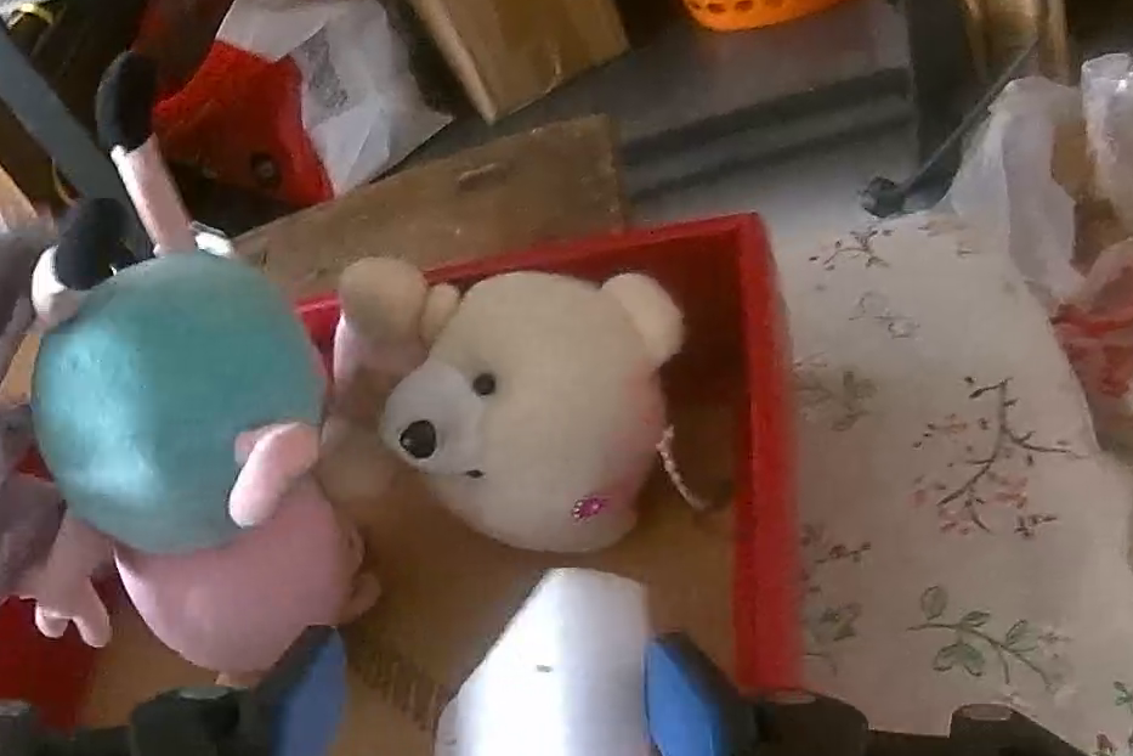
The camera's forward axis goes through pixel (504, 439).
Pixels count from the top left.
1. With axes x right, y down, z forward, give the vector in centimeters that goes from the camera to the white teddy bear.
(1.0, -0.8, 23.6)
